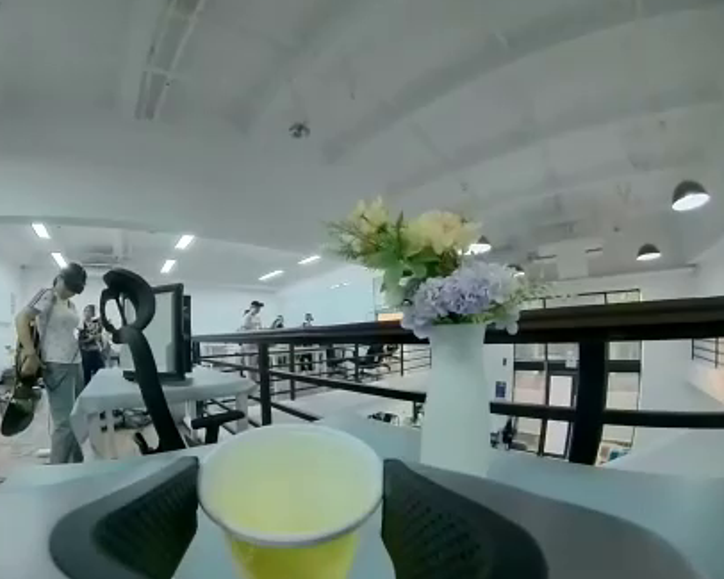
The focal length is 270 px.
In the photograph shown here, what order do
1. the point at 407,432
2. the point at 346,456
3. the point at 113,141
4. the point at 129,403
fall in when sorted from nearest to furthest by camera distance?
the point at 346,456 → the point at 407,432 → the point at 129,403 → the point at 113,141

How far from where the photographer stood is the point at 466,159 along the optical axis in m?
4.154

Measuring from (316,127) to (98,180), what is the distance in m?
2.638

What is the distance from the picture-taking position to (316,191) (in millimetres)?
3932

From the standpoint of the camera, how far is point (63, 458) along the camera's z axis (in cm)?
87.0

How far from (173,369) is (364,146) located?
3.826 meters

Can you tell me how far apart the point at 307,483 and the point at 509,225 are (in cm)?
651.5

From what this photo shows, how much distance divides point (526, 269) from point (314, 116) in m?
5.073

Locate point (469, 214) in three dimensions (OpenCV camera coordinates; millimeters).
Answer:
(2054, -1425, 5217)

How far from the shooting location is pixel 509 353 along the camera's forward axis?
651.0 centimetres

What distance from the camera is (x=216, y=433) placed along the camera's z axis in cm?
90.4

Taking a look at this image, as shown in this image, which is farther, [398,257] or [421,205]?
[421,205]

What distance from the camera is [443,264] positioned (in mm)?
325

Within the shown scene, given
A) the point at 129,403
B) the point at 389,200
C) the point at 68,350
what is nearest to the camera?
the point at 129,403

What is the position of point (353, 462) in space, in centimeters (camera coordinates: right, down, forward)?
(0.0, 6.4, 8.9)

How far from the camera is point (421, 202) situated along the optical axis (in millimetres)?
5104

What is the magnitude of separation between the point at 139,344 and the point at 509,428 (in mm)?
7552

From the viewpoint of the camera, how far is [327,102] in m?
2.976

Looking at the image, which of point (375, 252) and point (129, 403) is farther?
point (129, 403)

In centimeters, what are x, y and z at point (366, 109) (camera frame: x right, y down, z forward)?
(14.4, -221.7, 317.8)

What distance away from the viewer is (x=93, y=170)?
6.036 ft

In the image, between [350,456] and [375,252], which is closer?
[350,456]

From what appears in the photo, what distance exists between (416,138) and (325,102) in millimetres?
1387
